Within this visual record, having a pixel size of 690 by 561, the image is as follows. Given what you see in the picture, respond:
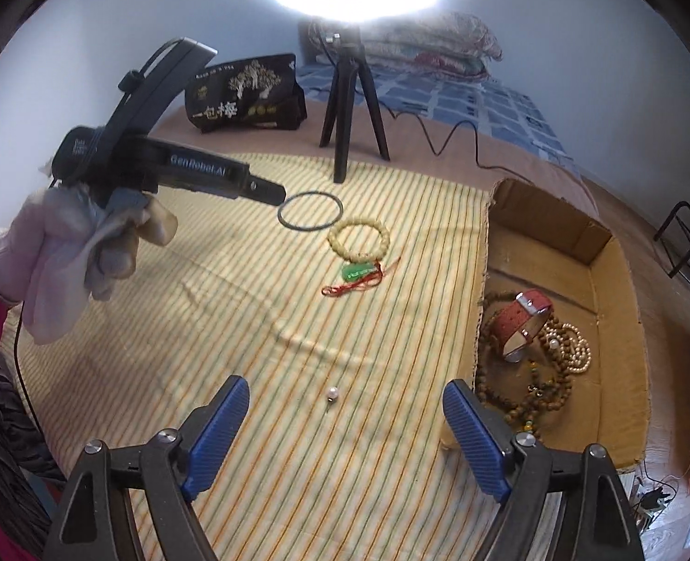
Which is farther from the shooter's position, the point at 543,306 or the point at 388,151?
the point at 388,151

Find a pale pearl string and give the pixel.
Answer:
(576, 350)

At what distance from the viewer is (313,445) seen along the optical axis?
0.163 metres

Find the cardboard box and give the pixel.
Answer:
(619,266)

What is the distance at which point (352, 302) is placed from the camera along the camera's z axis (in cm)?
22.9

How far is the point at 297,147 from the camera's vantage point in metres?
0.403

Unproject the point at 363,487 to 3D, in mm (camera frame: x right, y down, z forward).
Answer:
(12, 131, 146)

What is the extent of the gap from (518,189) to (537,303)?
0.155 m

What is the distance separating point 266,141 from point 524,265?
1.357 feet

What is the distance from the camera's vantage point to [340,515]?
0.439ft

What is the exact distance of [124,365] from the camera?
0.615 feet

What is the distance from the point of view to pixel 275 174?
34.5cm

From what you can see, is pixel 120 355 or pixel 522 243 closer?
pixel 120 355

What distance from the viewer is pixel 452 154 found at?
15.86 inches

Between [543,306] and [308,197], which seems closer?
[543,306]

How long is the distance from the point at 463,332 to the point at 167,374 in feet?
0.793

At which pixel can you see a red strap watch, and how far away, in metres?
(522, 320), 0.157 metres

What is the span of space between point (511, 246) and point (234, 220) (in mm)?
299

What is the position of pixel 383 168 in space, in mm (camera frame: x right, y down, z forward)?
(50, -147, 351)

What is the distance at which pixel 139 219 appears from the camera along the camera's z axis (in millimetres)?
141
